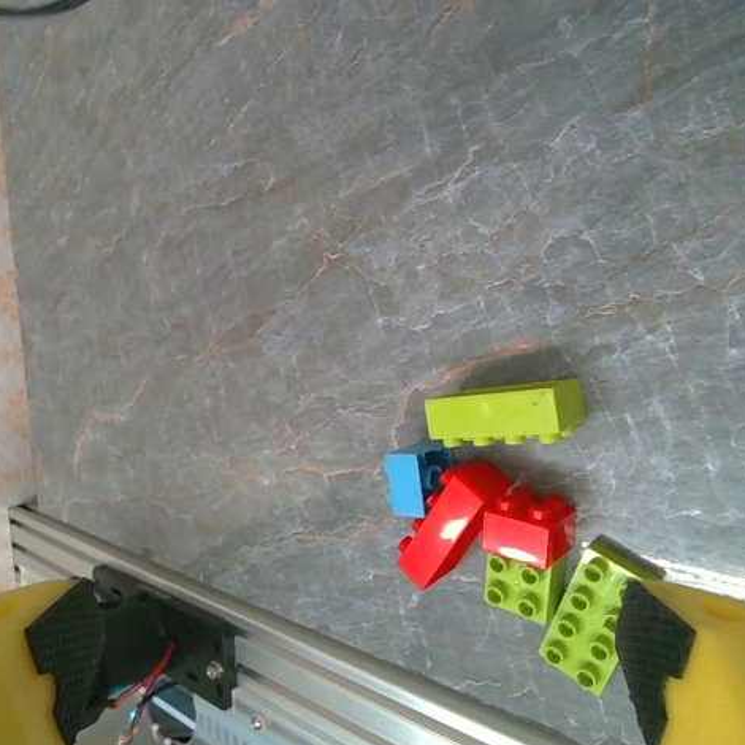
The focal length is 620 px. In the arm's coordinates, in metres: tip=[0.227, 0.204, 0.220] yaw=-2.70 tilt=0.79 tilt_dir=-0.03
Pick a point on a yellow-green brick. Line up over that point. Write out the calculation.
Yellow-green brick: at (544, 411)
Going straight down, the gripper lands at: (701, 413)
Error right in the image ≈ -0.050 m
Error up in the image ≈ -0.001 m
Image right, in the arm's axes = (cos(yaw), sin(yaw)) = (cos(-2.70), sin(-2.70)) = (-0.904, -0.427)
Image up, in the arm's axes = (-sin(yaw), cos(yaw)) = (0.427, -0.904)
Move = error right × image right + error up × image up = -0.050 × (-0.904, -0.427) + (-0.001) × (0.427, -0.904) = (0.045, 0.022) m
New position = tip + move = (0.227, 0.204) + (0.045, 0.022) = (0.272, 0.226) m
Distance to move = √(0.045² + 0.022²) = 0.050 m
Lined up to begin with (within 0.02 m)? 0.050 ≥ 0.02, so no
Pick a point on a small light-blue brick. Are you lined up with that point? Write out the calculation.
Small light-blue brick: at (414, 468)
Going straight down, the gripper lands at: (701, 413)
Error right in the image ≈ -0.116 m
Error up in the image ≈ -0.037 m
Image right, in the arm's axes = (cos(yaw), sin(yaw)) = (cos(-2.70), sin(-2.70)) = (-0.904, -0.427)
Image up, in the arm's axes = (-sin(yaw), cos(yaw)) = (0.427, -0.904)
Move = error right × image right + error up × image up = -0.116 × (-0.904, -0.427) + (-0.037) × (0.427, -0.904) = (0.089, 0.083) m
New position = tip + move = (0.227, 0.204) + (0.089, 0.083) = (0.316, 0.287) m
Distance to move = √(0.089² + 0.083²) = 0.122 m
Lined up (within 0.02 m)? 0.122 ≥ 0.02, so no
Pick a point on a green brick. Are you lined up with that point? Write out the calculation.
Green brick: at (523, 590)
Going straight down, the gripper lands at: (701, 413)
Error right in the image ≈ -0.064 m
Error up in the image ≈ -0.088 m
Image right, in the arm's axes = (cos(yaw), sin(yaw)) = (cos(-2.70), sin(-2.70)) = (-0.904, -0.427)
Image up, in the arm's axes = (-sin(yaw), cos(yaw)) = (0.427, -0.904)
Move = error right × image right + error up × image up = -0.064 × (-0.904, -0.427) + (-0.088) × (0.427, -0.904) = (0.020, 0.107) m
New position = tip + move = (0.227, 0.204) + (0.020, 0.107) = (0.247, 0.311) m
Distance to move = √(0.020² + 0.107²) = 0.109 m
Lined up (within 0.02 m)? 0.109 ≥ 0.02, so no
